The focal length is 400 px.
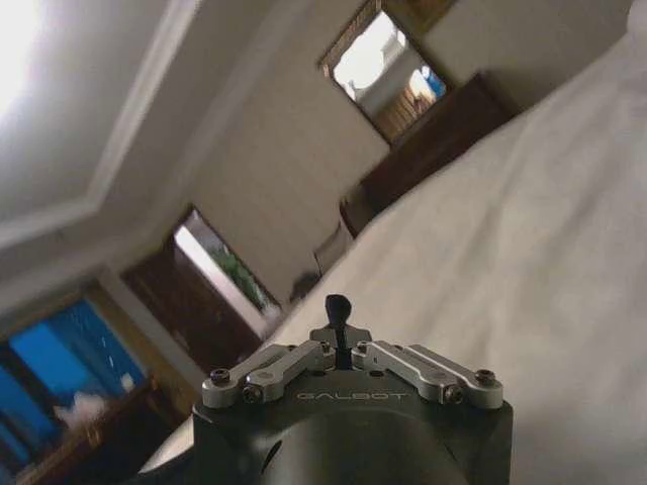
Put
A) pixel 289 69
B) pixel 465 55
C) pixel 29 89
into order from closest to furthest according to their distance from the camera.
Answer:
pixel 29 89 < pixel 465 55 < pixel 289 69

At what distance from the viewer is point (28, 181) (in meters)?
2.87

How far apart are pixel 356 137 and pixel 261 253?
1.75 m

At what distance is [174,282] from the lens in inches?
192.74

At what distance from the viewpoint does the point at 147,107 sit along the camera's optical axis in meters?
3.01

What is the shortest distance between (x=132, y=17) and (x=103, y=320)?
10.959 feet

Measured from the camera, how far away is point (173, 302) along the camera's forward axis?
15.742 feet

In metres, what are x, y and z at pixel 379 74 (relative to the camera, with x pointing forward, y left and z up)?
(3.158, -0.481, 1.382)

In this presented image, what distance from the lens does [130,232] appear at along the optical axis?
4649 mm

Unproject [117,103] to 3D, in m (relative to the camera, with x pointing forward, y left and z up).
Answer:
(2.901, 1.490, 1.058)

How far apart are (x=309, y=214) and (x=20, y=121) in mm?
2410

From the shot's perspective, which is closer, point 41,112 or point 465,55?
point 41,112

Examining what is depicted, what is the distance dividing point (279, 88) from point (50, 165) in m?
1.96

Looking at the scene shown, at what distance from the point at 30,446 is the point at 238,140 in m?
3.23

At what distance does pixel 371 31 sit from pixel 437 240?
2997 millimetres

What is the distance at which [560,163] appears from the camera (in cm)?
42.1

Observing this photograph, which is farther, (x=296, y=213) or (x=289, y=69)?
(x=296, y=213)

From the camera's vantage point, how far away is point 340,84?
3.32m

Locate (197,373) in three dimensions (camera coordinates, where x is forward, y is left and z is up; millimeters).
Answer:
(4665, 1440, -1502)

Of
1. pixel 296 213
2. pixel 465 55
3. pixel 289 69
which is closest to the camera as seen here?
pixel 465 55

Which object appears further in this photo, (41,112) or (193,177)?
(193,177)

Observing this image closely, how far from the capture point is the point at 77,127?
2.79 metres

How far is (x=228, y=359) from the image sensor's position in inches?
189.38
